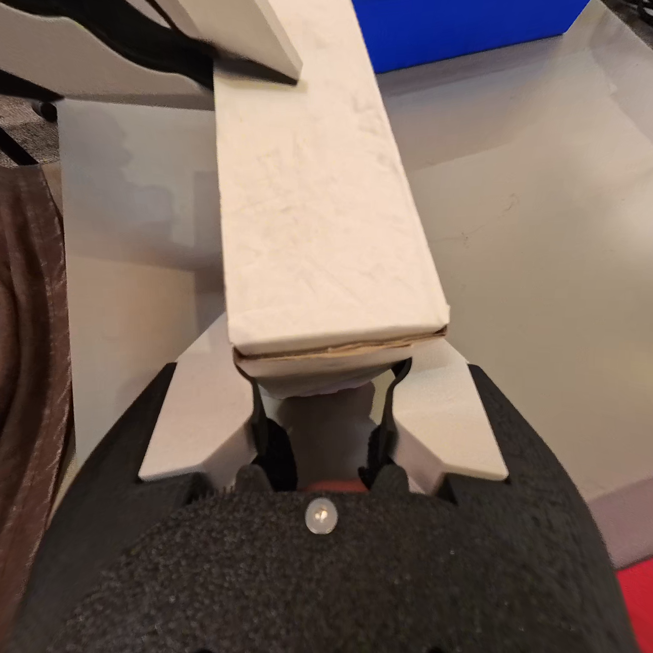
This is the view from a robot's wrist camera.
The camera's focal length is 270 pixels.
1. I'd like the distance from the camera to the surface at x=15, y=358.
A) 19 cm
B) 29 cm
C) 13 cm
A
2. Would you say the surface at x=188, y=640 is behind the surface at x=351, y=85, depth-wise, from the camera's view?
A) No
B) Yes
A
3. Judging by depth only, is the surface at x=174, y=385 nearer to the viewer than the surface at x=624, y=121?
A) Yes
B) No
A
4. Estimate depth: the surface at x=371, y=193.
A) 7 cm
B) 12 cm
A
5. Straight-line distance, the surface at x=174, y=385 to the surface at x=15, y=358?
A) 21 cm
B) 14 cm
A
6. depth from camera for the surface at x=200, y=20
A) 3 cm
B) 2 cm
C) 12 cm
D) 6 cm
D
7. Can you estimate how far the surface at x=624, y=121 is from the surface at x=200, y=20?
A) 20 cm
B) 73 cm
C) 38 cm
D) 10 cm
C
